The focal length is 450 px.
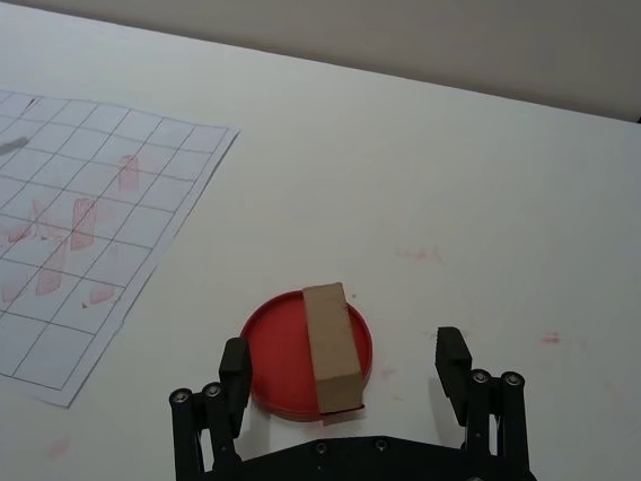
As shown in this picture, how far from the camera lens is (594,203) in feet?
0.984

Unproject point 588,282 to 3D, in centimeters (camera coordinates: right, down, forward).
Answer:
(16.5, 2.6, 26.9)

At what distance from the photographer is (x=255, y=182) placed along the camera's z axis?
313 millimetres

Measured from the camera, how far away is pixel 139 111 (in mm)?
348

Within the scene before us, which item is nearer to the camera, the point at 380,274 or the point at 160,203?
the point at 380,274

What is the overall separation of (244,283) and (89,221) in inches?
4.49

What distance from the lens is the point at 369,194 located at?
30.7 centimetres

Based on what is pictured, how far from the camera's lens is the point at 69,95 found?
35.8 cm

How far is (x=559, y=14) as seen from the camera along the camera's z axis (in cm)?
30.4

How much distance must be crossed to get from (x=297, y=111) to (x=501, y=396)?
0.872ft

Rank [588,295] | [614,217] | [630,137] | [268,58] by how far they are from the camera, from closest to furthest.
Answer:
[588,295]
[614,217]
[630,137]
[268,58]

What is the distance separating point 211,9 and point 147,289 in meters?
0.262

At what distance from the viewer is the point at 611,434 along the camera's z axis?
0.721 feet

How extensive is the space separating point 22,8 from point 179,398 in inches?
17.75

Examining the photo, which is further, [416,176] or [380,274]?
[416,176]

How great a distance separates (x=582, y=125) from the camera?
33.7 centimetres

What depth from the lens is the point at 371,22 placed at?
1.156 feet

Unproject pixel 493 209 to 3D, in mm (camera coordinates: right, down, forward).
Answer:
(118, -21, 299)

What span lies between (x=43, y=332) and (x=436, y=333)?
8.61 inches

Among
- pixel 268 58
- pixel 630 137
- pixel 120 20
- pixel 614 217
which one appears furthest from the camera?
pixel 120 20

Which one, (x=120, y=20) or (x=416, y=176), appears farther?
(x=120, y=20)

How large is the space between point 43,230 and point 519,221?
31.1 centimetres

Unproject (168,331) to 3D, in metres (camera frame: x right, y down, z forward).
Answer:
(-0.085, 0.051, 0.251)
